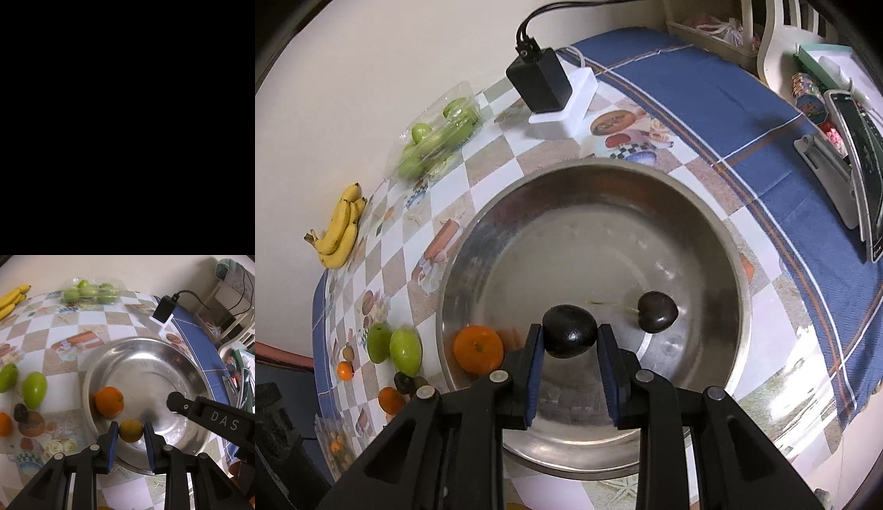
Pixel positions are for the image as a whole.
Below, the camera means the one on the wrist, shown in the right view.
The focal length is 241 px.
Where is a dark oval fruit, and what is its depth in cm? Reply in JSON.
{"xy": [569, 332], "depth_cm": 11.5}
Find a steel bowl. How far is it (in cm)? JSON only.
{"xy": [592, 189], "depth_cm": 19.0}
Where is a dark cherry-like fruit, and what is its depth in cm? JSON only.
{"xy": [658, 312], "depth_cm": 14.2}
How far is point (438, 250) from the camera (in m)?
0.255
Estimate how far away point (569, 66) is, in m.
0.287
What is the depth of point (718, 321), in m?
0.134
